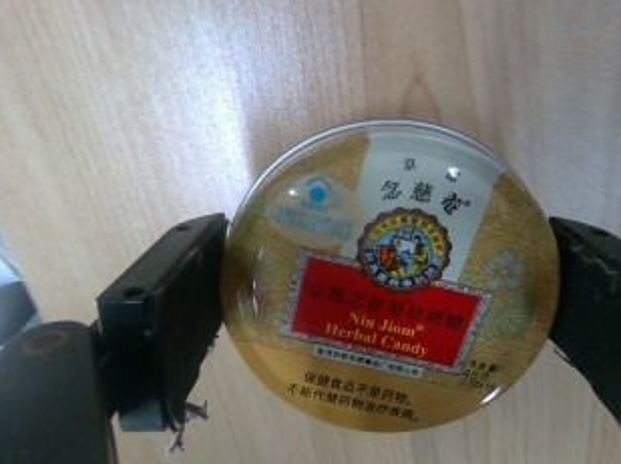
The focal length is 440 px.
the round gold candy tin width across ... 63 millimeters.
